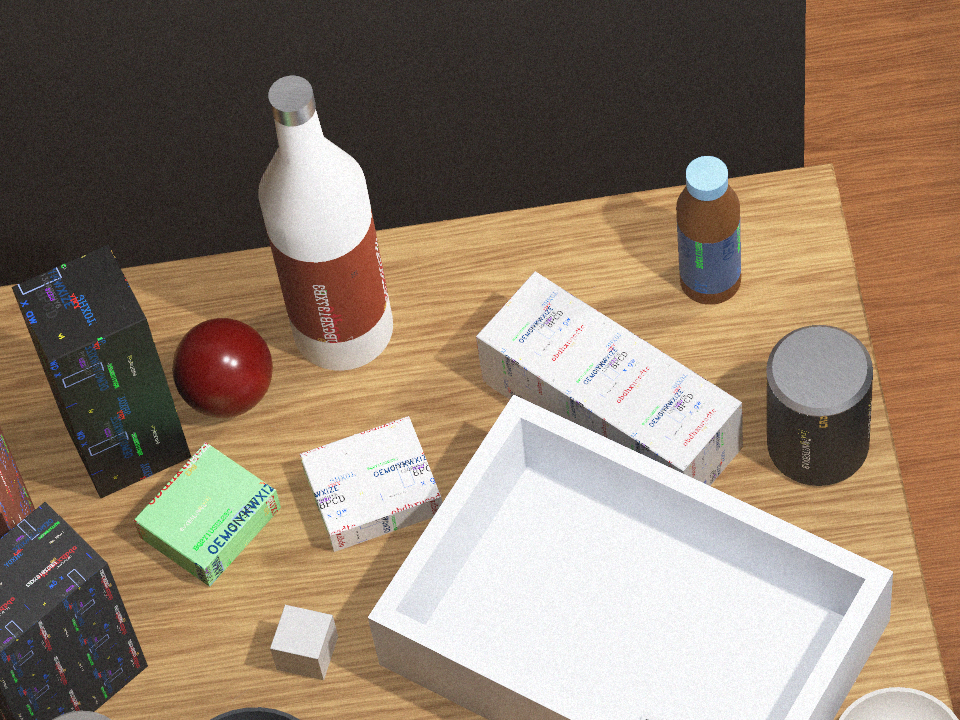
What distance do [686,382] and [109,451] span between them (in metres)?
0.42

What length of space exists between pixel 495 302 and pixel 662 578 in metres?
0.27

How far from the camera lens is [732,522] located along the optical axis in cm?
221.8

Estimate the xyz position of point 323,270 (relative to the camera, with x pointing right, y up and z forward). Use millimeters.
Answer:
(-111, 63, 2266)

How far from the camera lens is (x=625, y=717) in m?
2.22

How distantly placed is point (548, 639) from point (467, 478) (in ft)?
0.42

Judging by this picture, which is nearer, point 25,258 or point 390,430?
point 390,430

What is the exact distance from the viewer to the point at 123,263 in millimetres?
2754

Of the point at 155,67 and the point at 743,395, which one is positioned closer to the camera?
the point at 743,395

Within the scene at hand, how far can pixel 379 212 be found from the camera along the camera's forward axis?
273.5 cm

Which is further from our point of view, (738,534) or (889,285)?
(889,285)

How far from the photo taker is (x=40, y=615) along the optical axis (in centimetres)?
211.7

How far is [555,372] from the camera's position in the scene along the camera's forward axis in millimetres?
2291

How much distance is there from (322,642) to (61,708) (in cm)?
18.6

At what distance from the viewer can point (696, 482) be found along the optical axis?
222.6 centimetres

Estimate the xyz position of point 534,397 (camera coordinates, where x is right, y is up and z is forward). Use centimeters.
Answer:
(4.0, -2.7, 232.4)

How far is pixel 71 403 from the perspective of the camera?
7.311 feet

